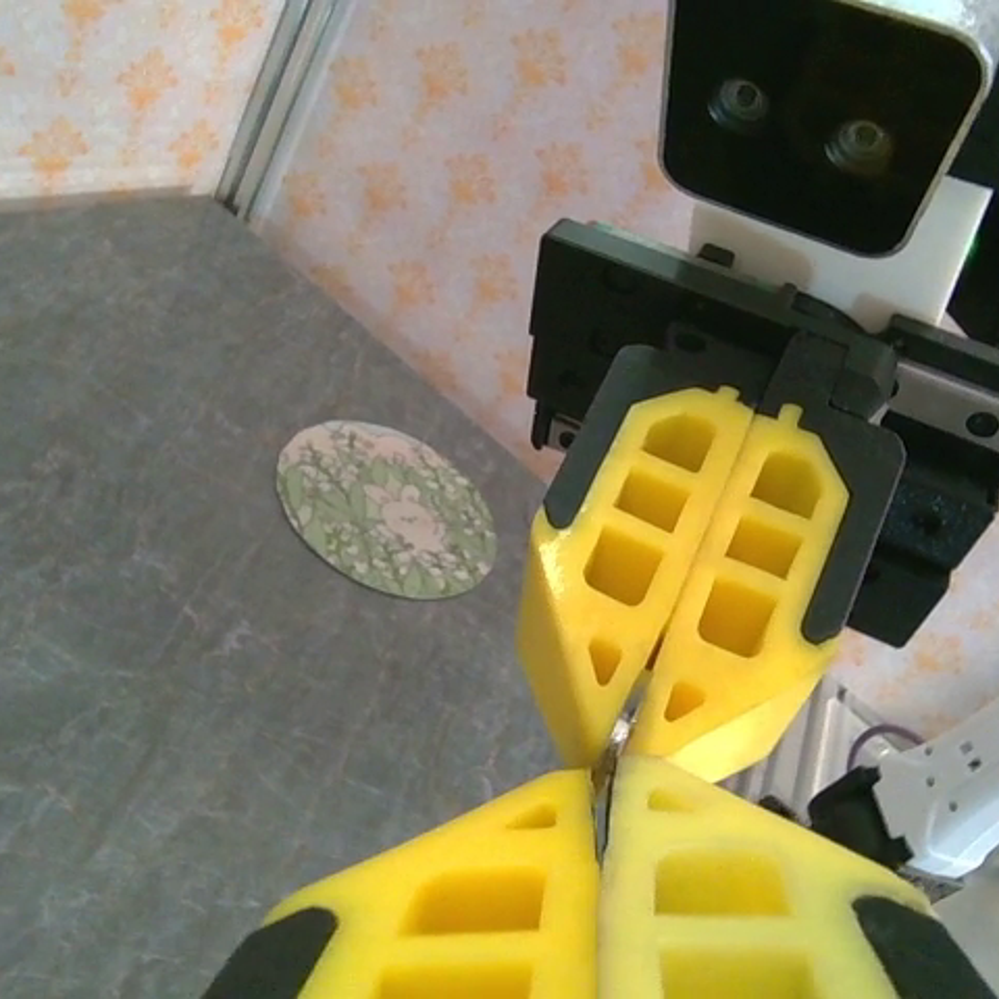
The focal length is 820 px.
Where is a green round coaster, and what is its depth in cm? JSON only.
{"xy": [388, 506], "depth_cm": 63.0}
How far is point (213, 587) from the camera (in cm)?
49.5
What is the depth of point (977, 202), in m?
0.14
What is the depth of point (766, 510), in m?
0.13
